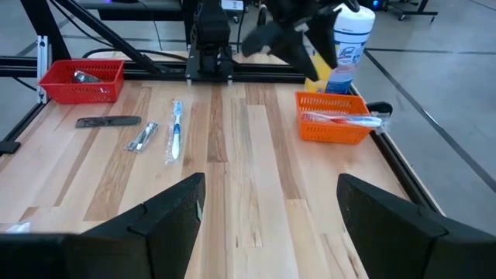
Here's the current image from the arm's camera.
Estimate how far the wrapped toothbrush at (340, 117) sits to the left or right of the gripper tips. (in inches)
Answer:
Right 7.0 in.
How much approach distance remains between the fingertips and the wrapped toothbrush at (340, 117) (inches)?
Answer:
Around 15.8 in.
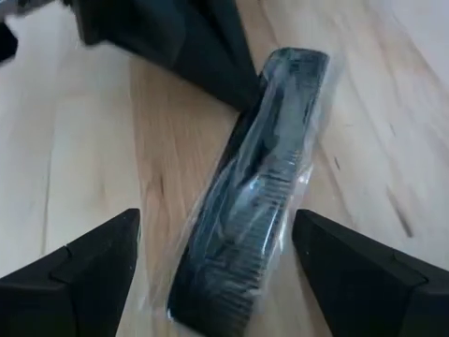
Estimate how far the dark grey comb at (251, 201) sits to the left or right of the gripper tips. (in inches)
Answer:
Right 0.5 in.
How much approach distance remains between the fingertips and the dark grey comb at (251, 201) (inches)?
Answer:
Around 0.4 in.
